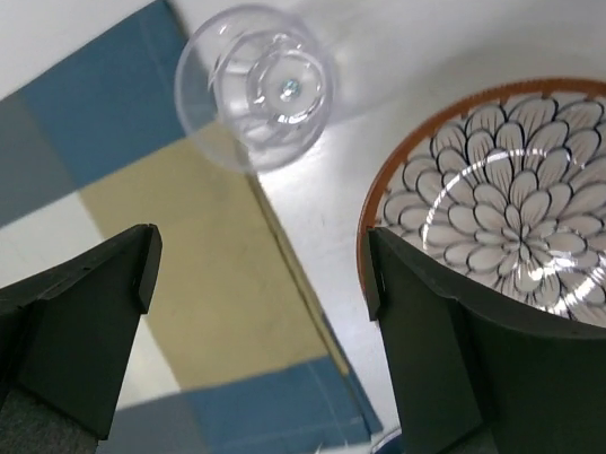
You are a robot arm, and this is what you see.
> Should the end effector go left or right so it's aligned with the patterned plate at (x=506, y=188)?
Right
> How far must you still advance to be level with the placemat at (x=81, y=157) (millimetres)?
163 mm
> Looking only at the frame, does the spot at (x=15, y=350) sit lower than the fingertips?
Yes
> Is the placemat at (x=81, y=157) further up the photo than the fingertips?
Yes
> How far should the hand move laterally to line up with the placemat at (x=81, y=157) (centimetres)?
Left: 15.4 cm
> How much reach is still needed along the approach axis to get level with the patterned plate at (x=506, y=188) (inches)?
3.7 in
